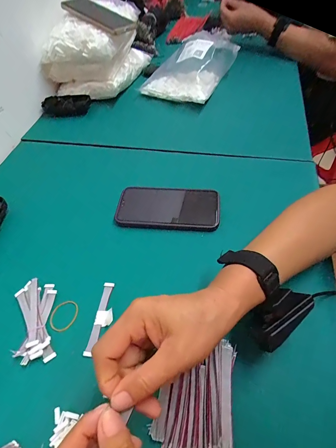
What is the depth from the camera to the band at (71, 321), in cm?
32.6
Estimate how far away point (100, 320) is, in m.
0.314
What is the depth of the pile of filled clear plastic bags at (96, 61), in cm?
64.7
